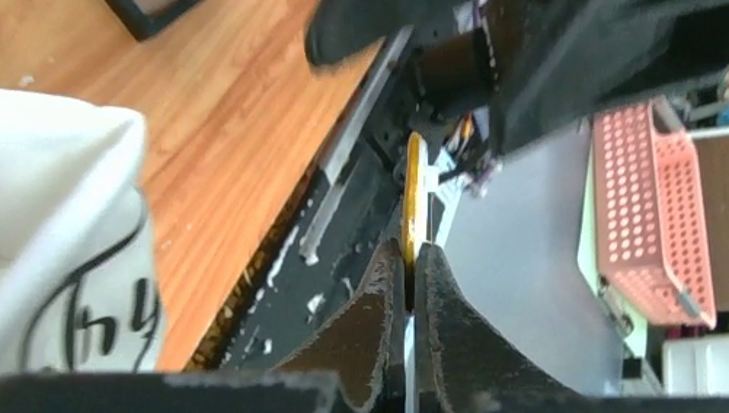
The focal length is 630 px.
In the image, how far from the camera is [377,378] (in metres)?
0.08

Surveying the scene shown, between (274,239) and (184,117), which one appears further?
(274,239)

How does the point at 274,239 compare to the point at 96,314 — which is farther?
the point at 274,239

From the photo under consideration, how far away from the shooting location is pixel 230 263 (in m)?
0.34

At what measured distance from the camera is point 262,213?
1.195 feet

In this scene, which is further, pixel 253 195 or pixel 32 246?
pixel 253 195

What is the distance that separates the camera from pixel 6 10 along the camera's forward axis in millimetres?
275

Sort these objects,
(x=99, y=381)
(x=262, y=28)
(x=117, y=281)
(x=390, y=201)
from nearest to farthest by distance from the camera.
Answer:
(x=99, y=381)
(x=117, y=281)
(x=262, y=28)
(x=390, y=201)

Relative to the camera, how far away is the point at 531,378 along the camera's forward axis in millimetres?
77

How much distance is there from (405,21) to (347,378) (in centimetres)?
13.1

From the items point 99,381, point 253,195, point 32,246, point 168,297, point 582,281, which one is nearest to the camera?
point 99,381

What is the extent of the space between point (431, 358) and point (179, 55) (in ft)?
0.97

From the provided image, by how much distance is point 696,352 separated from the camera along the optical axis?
110.53 inches

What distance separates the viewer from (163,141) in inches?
12.69

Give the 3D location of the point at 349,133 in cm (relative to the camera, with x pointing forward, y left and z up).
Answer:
(44.2, 0.9, 5.2)

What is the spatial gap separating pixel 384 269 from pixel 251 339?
233mm

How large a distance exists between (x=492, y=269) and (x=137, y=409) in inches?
21.28

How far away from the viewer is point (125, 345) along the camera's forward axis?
162 mm

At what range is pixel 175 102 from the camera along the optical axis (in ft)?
1.09

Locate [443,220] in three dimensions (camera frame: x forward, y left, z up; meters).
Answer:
(0.506, -0.064, -0.011)

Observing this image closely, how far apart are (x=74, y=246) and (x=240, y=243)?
0.740ft

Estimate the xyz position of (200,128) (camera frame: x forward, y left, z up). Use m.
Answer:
(0.342, 0.087, 0.042)

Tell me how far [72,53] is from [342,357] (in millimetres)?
263
